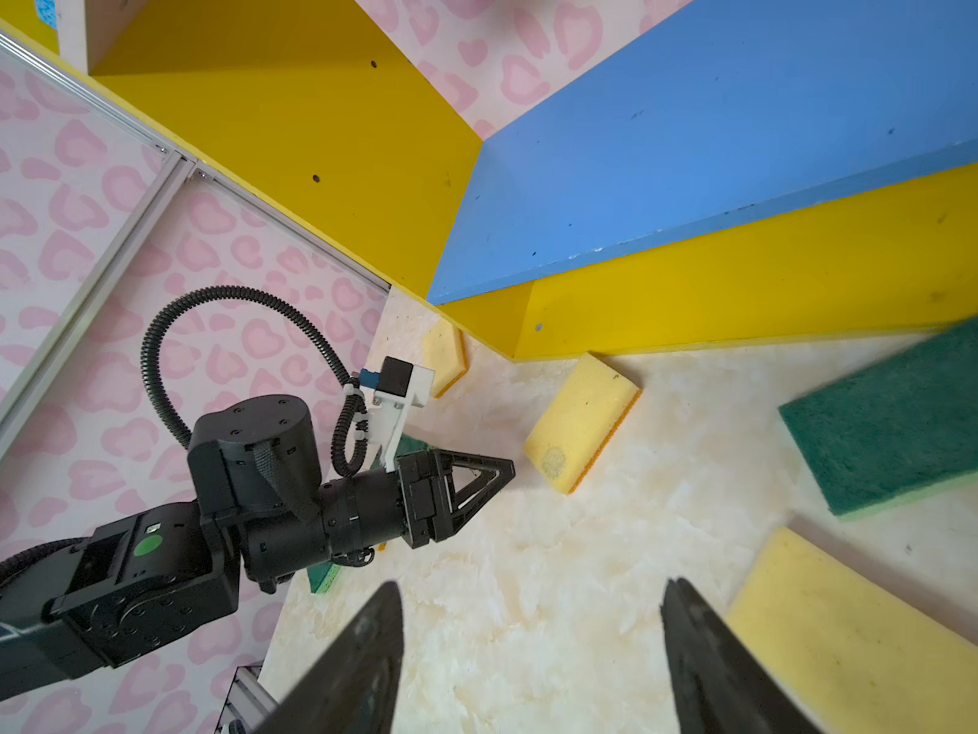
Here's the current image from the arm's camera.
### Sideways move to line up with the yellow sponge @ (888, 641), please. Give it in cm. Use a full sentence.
Taken left-right from the claw, the yellow sponge @ (888, 641) is located 17.6 cm right.

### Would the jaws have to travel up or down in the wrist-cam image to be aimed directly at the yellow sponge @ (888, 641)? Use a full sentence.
In the wrist camera frame, the gripper points at the yellow sponge @ (888, 641) by going down.

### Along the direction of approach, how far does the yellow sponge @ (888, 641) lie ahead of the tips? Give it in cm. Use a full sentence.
Measured along the approach axis, the fingertips are short of the yellow sponge @ (888, 641) by 5.9 cm.

